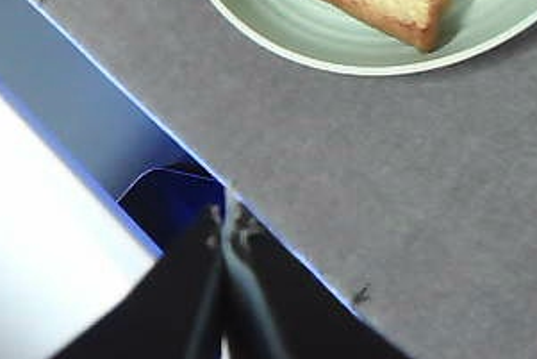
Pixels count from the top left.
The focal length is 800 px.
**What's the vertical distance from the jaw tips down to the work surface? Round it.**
9 inches.

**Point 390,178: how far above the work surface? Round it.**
0 inches.

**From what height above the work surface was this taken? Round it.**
14 inches.

